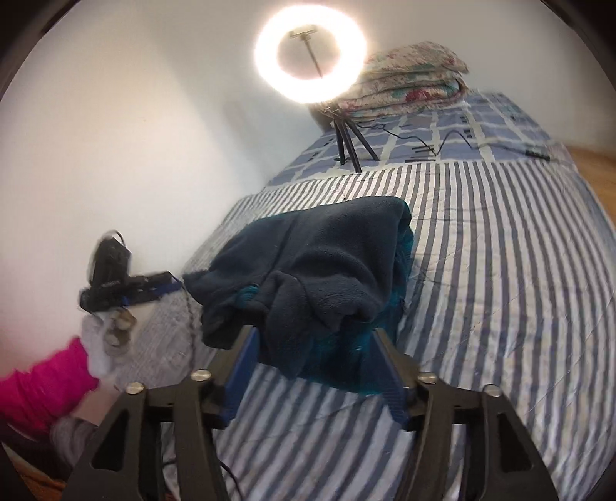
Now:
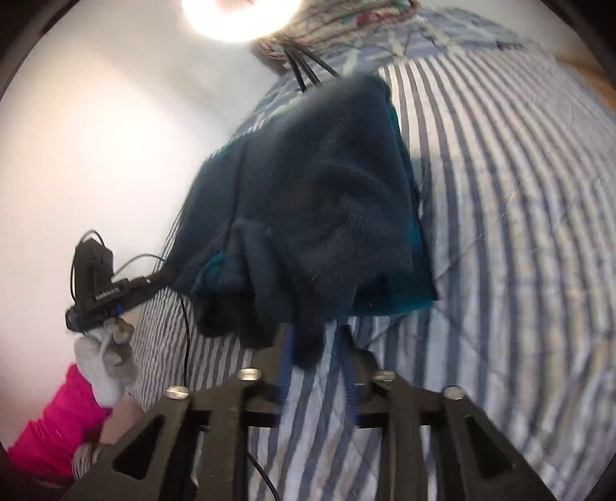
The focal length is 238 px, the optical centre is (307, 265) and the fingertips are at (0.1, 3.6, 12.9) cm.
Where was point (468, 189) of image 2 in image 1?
[444, 314]
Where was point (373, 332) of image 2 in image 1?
[344, 403]
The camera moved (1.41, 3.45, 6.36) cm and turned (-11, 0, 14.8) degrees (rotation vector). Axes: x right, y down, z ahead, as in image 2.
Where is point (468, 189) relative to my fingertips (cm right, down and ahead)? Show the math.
Match in image 1: (444, 314)
Lens distortion: too large to triangulate
Depth ≈ 16.0 cm
Right of the camera ≈ 13.6 cm
Down from the camera ≈ -6.4 cm
Offset = (right, down, depth) - fingertips = (13.6, -6.4, 16.0) - (0.1, 3.6, 12.9) = (13.5, -10.0, 3.1) cm
Between the fingers? no
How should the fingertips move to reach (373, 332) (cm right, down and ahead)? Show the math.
Match in image 1: (344, 403)
Lens distortion: too large to triangulate
Depth ≈ 16.5 cm
Right of the camera ≈ 4.8 cm
Down from the camera ≈ 5.0 cm
Offset = (right, down, depth) - fingertips = (4.8, 5.0, 16.5) - (0.1, 3.6, 12.9) = (4.7, 1.4, 3.6) cm
Between the fingers? no
